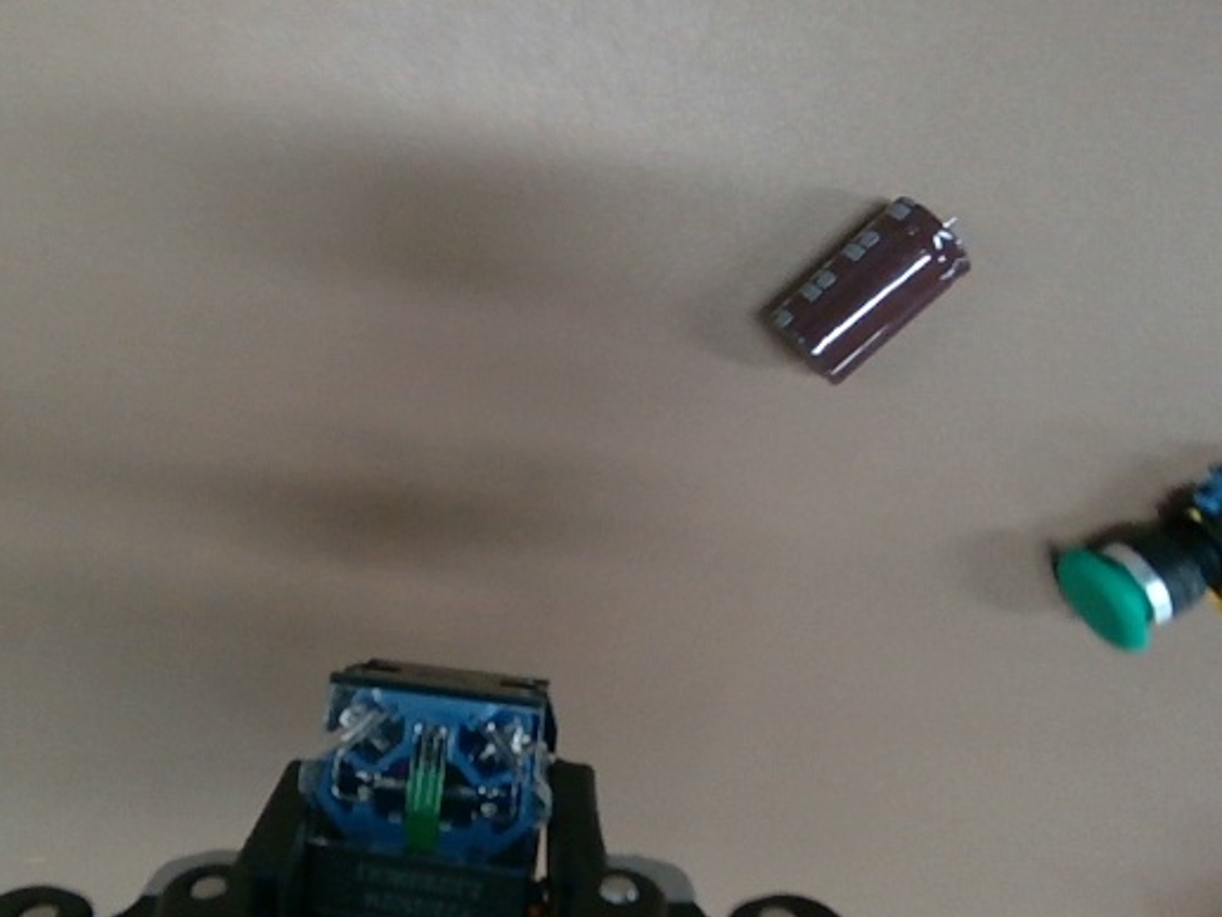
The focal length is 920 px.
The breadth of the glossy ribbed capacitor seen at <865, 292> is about 3.0 centimetres.
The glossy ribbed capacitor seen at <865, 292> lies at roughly 26.6 centimetres from the camera.
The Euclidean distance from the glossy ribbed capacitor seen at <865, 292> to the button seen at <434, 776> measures 19.9 centimetres.
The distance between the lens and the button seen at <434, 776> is 13.8 centimetres.
